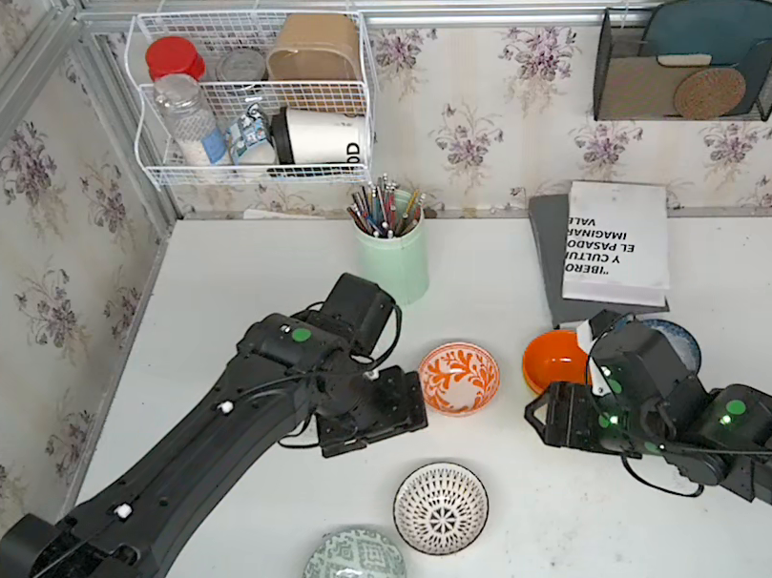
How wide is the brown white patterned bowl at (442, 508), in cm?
11.4
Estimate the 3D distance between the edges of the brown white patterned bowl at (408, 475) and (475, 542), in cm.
11.6
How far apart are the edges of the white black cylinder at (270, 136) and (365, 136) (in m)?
0.123
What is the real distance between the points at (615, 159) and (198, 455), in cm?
89.4
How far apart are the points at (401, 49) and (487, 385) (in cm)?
51.7
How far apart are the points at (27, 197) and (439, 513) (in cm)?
66.5
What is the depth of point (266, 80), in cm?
94.5
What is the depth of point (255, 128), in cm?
94.0
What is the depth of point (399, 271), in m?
1.052
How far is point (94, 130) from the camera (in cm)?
107.2
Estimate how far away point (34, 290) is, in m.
0.910
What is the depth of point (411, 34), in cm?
103.2
